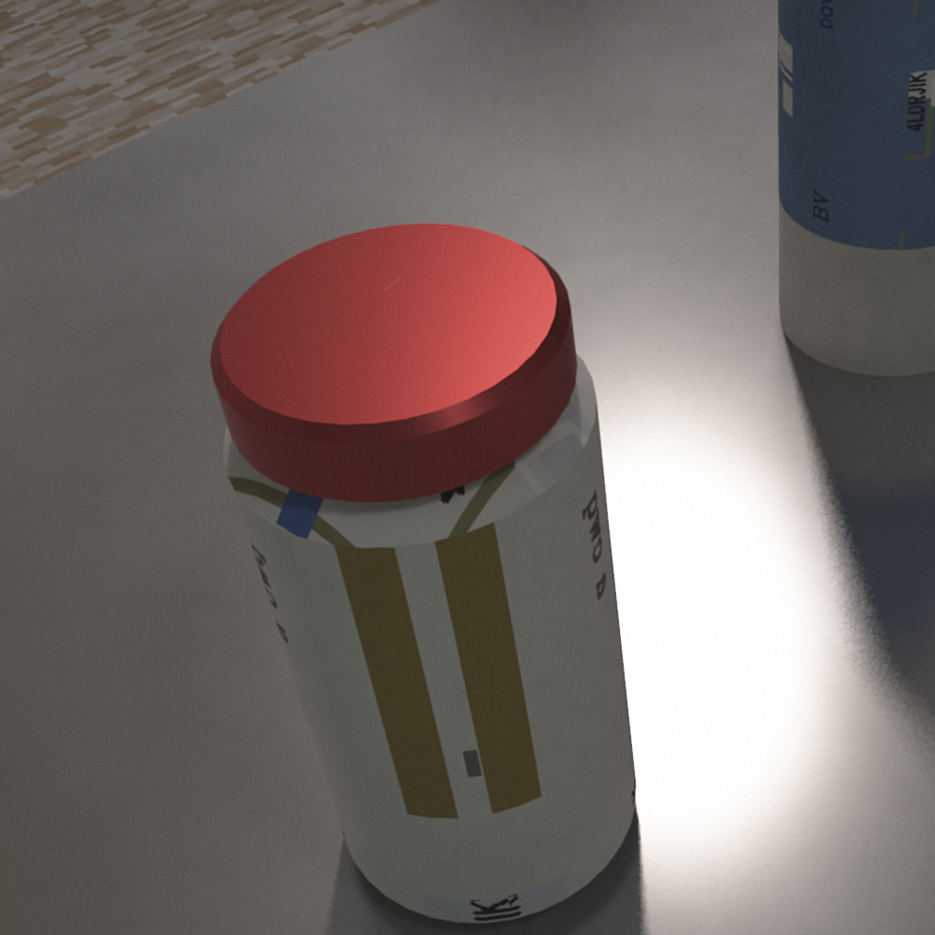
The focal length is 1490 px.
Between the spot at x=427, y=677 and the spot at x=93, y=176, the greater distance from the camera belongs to the spot at x=93, y=176.
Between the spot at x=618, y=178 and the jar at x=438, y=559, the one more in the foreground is the jar at x=438, y=559.
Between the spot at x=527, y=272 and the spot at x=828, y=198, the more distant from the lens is the spot at x=828, y=198.
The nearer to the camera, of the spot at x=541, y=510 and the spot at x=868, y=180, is the spot at x=541, y=510.
